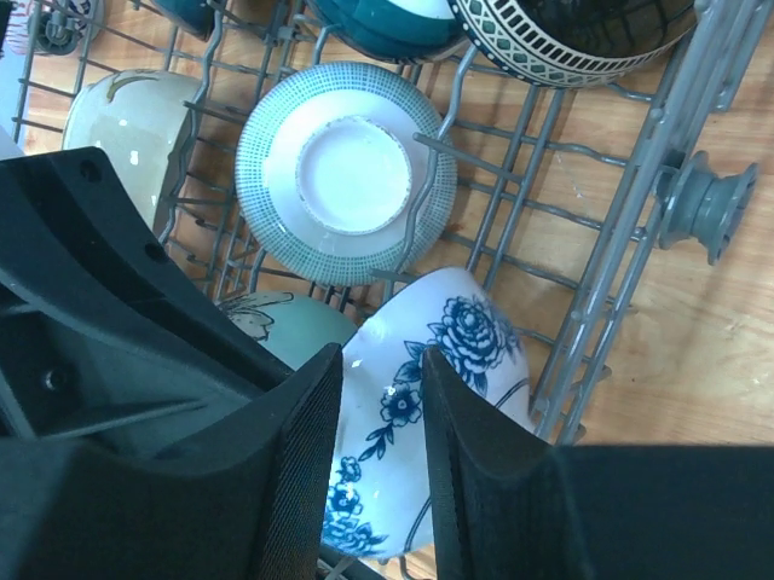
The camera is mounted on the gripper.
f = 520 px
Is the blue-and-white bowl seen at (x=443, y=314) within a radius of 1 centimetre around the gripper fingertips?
No
